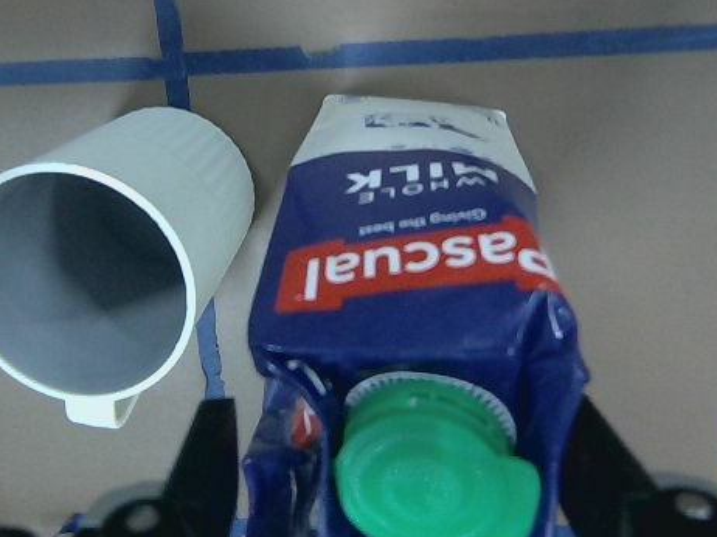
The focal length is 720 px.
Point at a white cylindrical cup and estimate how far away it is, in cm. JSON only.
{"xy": [92, 252], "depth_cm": 30.0}
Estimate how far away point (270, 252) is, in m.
0.17
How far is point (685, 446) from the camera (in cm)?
32.9
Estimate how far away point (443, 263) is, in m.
0.14
